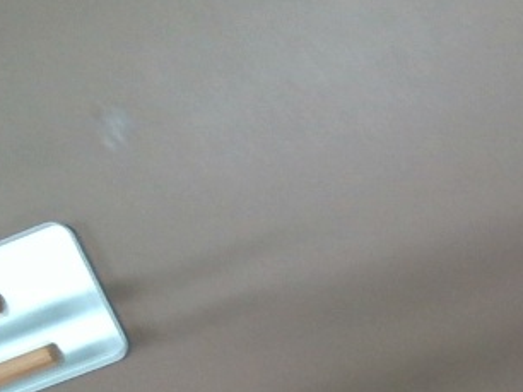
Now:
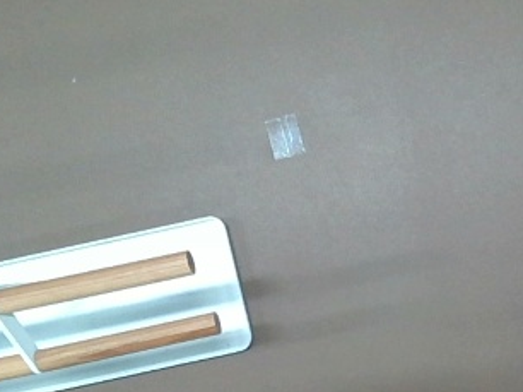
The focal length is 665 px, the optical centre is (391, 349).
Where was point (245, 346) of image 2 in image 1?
[122, 354]
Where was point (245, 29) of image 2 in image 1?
[41, 7]
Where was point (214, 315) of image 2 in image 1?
[52, 347]
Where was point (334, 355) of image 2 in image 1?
[215, 347]
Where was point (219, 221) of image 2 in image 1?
[62, 226]
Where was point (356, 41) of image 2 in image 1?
[168, 1]
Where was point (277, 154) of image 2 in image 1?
[110, 144]
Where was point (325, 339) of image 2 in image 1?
[203, 333]
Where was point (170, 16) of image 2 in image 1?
out of view
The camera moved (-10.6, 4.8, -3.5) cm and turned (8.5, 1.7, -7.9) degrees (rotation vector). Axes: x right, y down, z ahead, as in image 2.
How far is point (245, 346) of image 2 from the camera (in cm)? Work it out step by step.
Same point in image 1: (122, 354)
Lens distortion: small
Without the rotation = (122, 354) rotated by (-8.5, -1.7, 7.9) degrees = (92, 414)
Disparity in x = 92 - 245 = -153 px
Pixels from centre = 92 - 391 = -299 px
Depth = (focal length * move right - pixels from centre * move ahead) / disparity = (665 * (-10.6) - (-299) * (-3.5)) / (-153) = (-7049 - 1046.5) / (-153) = -8095.5 / (-153) = 52.9 cm
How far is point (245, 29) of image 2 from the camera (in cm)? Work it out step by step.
Same point in image 1: (41, 7)
Lens distortion: small
Without the rotation = (41, 7) rotated by (-8.5, -1.7, 7.9) degrees = (81, 77)
Disparity in x = 81 - 245 = -164 px
Pixels from centre = 81 - 391 = -310 px
Depth = (focal length * move right - pixels from centre * move ahead) / disparity = (665 * (-10.6) - (-310) * (-3.5)) / (-164) = (-7049 - 1085) / (-164) = -8134 / (-164) = 49.6 cm
